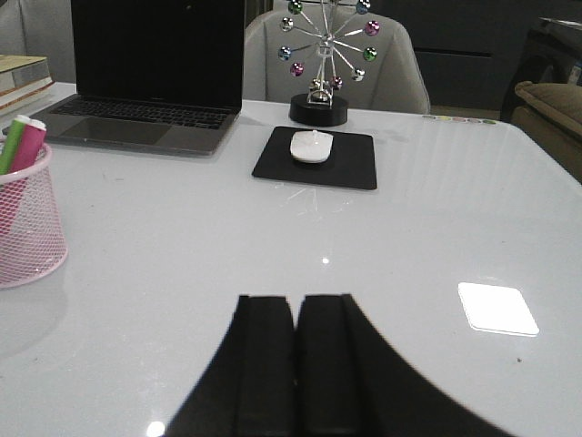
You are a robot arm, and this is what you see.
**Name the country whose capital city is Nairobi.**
Nairobi is the capital of Kenya.

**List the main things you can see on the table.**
There is a laptop, a white mouse on a black pad, a pink cup with pens, some books, a white square and a decoration with colourful balls.

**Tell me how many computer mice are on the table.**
One mouse

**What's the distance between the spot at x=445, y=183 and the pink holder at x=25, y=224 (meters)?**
0.484 meters

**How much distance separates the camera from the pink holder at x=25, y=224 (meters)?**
0.356 meters

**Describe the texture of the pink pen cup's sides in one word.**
Mesh

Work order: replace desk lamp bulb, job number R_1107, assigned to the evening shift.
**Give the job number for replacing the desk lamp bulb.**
R_1107

